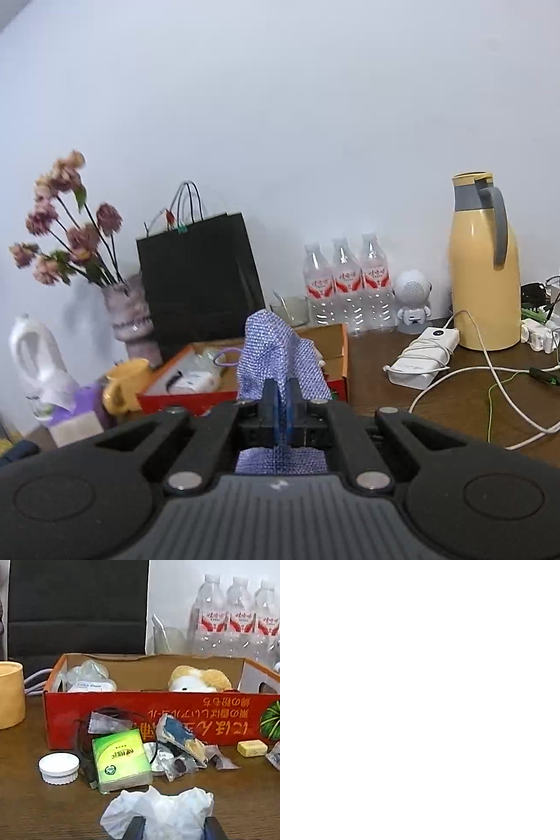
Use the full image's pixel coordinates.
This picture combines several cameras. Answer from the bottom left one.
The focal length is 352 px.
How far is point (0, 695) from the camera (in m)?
0.414
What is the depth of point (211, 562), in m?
0.670
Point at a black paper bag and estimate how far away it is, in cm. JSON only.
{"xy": [82, 583], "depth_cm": 54.7}
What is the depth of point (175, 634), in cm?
71.2
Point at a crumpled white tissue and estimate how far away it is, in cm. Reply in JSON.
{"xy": [168, 823], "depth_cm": 12.2}
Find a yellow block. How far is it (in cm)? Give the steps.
Location: (252, 749)
Edge pixels: (236, 750), (267, 747)
Apparent span = √((267 - 236)² + (750 - 747)²) = 31 px
Physical span ≈ 3.8 cm
Distance = focal length × physical span / apparent span = 352 × 3.8 / 31 = 43.1 cm
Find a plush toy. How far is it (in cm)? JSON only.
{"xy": [198, 677], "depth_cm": 54.0}
